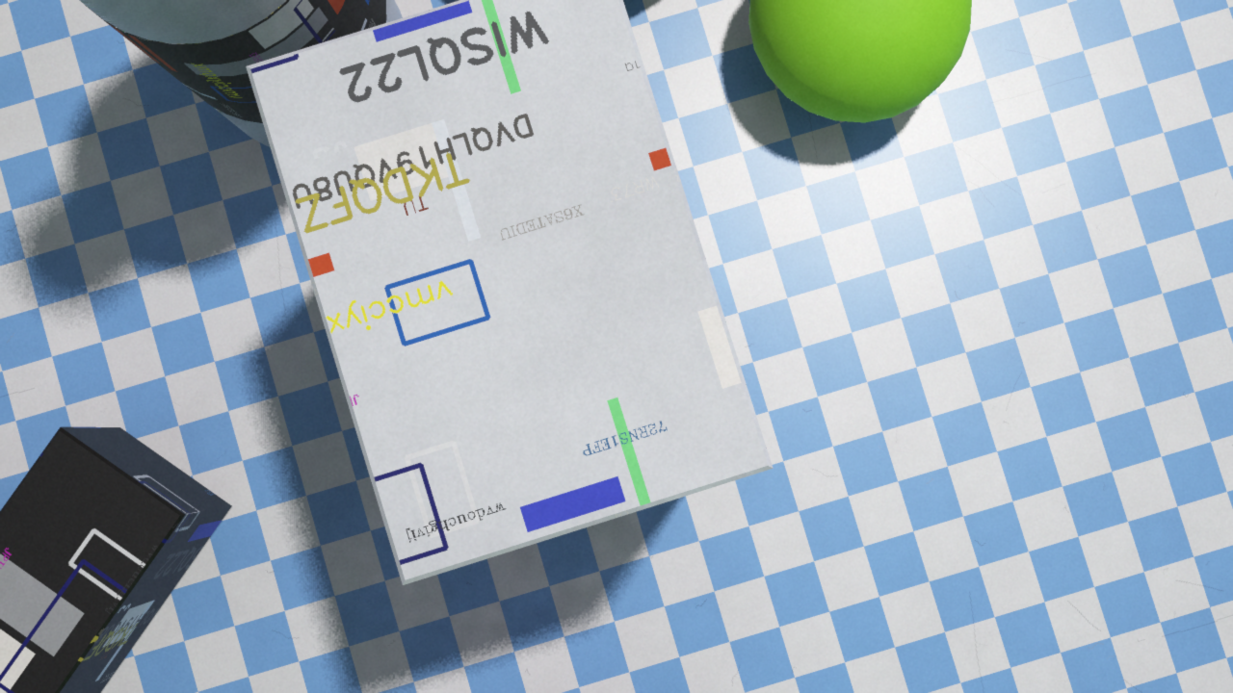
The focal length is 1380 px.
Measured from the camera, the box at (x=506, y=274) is 243 mm away.
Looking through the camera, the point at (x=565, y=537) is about 399 mm away.
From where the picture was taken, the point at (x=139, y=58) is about 409 mm away.
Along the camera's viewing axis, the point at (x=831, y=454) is 401 mm out.
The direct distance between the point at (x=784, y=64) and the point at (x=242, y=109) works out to 142 mm.
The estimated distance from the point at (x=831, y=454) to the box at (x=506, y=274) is 183 mm.
